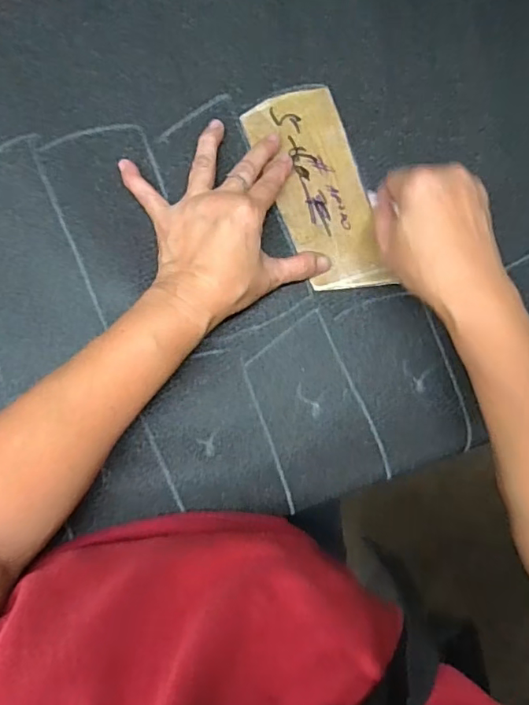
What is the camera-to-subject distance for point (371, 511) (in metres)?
1.212

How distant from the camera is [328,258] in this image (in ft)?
1.328

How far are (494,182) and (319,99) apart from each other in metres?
0.158

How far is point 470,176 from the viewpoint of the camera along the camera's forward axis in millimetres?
329

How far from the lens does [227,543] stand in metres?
0.307

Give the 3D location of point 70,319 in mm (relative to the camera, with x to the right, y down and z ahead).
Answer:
(-137, -24, 375)

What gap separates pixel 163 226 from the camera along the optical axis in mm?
368

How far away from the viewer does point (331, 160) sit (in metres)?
0.410

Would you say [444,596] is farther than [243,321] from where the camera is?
Yes

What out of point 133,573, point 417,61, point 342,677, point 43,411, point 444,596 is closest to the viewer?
point 342,677

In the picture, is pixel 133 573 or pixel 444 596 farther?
pixel 444 596

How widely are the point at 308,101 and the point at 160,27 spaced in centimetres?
12.3

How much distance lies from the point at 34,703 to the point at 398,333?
31.9 cm

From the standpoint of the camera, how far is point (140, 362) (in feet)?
1.065

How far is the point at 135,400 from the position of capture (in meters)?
0.329

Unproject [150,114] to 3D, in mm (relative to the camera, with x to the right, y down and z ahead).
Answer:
(-84, -175, 392)

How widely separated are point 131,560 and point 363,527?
102.1 centimetres

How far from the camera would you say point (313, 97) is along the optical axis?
1.341 feet

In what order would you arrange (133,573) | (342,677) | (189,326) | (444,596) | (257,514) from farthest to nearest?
(444,596), (257,514), (189,326), (133,573), (342,677)

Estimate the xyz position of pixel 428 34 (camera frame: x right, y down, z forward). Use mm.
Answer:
(133, -258, 432)

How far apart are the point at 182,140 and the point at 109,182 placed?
62 millimetres

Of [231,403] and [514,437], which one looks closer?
[514,437]

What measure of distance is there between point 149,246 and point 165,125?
9.2 centimetres
